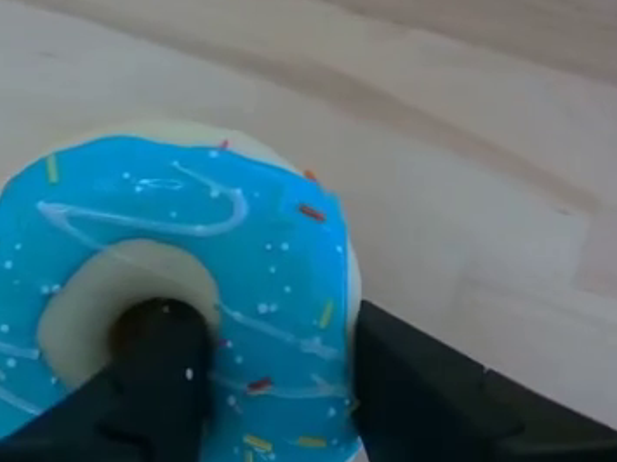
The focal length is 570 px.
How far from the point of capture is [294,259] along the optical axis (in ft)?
0.298

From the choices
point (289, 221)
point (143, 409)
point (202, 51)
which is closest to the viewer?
point (143, 409)

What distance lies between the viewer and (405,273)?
0.397 ft

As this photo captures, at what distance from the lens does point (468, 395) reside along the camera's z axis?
2.83 inches

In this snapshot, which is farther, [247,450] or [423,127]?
[423,127]

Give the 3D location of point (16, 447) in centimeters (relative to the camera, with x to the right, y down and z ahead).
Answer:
(-1.8, 1.4, 3.3)

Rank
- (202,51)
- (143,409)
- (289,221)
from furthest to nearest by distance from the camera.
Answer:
(202,51) > (289,221) > (143,409)

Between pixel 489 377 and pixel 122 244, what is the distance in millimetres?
56

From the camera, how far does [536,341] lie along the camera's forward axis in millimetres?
126

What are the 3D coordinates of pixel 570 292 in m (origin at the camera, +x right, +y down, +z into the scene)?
(0.053, 0.013, 0.126)

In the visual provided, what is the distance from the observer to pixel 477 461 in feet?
0.213

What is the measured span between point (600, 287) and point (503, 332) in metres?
0.022

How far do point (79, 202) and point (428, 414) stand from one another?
0.196ft

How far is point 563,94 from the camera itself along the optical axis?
12.3cm

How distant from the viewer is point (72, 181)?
8.7 centimetres

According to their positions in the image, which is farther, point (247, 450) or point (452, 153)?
point (452, 153)

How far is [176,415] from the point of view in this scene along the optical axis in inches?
2.80

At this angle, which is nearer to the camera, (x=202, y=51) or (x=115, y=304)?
(x=115, y=304)

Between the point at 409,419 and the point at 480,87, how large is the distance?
0.233 feet

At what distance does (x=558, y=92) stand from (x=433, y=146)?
2.7cm

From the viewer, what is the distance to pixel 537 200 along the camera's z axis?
0.124 meters

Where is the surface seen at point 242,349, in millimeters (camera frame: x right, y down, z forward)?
(-11, 19, 91)

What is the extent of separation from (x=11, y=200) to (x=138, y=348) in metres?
0.033
